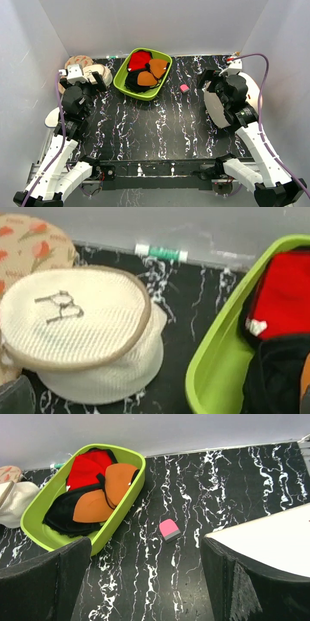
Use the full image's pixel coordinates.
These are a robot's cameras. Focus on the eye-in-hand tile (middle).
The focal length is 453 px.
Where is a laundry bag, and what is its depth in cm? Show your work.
Pixel: (101, 378)
Edge pixels: (2, 334), (160, 334)
Size in pixels = 160 - 2 = 158 px
Real size ≈ 15.8 cm
Depth = focal length · real size / size in pixels = 453 · 15.8 / 158 = 45.3 cm
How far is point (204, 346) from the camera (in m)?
0.482
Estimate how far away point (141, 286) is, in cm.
48.2
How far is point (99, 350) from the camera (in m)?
0.425
